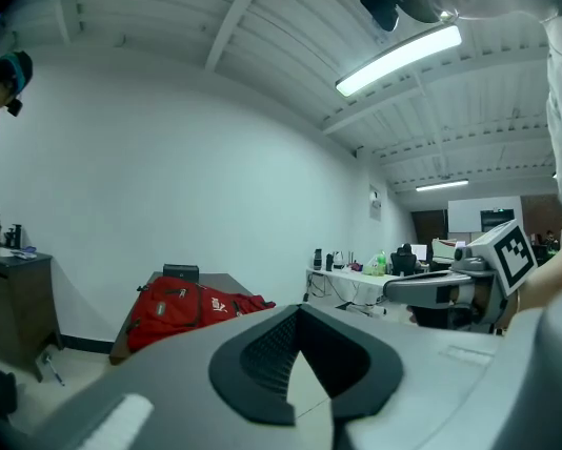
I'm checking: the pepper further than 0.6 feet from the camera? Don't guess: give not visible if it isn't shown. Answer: not visible
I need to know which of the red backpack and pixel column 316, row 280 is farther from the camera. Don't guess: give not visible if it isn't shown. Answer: Pixel column 316, row 280
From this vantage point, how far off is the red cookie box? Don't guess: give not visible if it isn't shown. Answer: not visible
